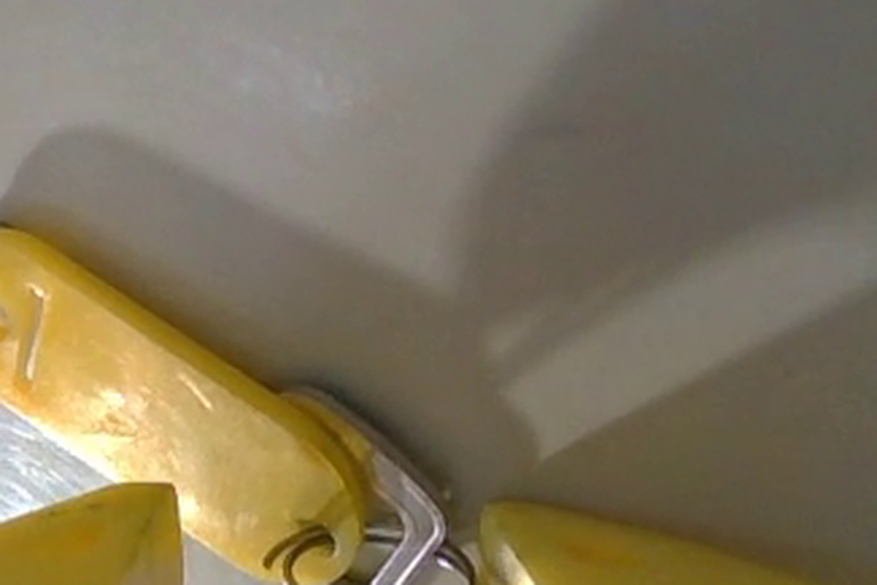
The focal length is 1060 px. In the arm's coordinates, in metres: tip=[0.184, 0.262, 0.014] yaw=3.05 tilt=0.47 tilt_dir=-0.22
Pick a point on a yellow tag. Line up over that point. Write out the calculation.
Yellow tag: pixel (149, 413)
Where the gripper would land: (333, 535)
Gap right in the picture ≈ -0.018 m
Gap up in the picture ≈ 0.007 m
Picture right, in the arm's axes = (cos(yaw), sin(yaw)) = (cos(3.05), sin(3.05)) = (-0.996, 0.091)
Picture up, in the arm's axes = (-sin(yaw), cos(yaw)) = (-0.091, -0.996)
Move = gap right × picture right + gap up × picture up = -0.018 × (-0.996, 0.091) + 0.007 × (-0.091, -0.996) = (0.017, -0.009) m
New position = tip + move = (0.184, 0.262) + (0.017, -0.009) = (0.201, 0.253) m
Distance to move = √(0.017² + (-0.009)²) = 0.019 m
Lined up before the move (within 0.02 m)? 0.019 < 0.02, so yes
